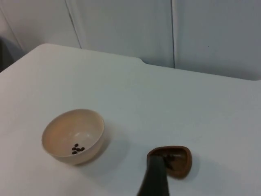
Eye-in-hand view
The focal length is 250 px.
What is the Euclidean distance between the bowl at (74, 135) and the cup at (179, 161)? [centimeters] 27.3 cm
What would you say the width of the bowl at (74, 135) is? [centimeters] 14.5 cm
In terms of distance to the camera, which is greater: the cup at (179, 161) or the bowl at (74, 135)? The bowl
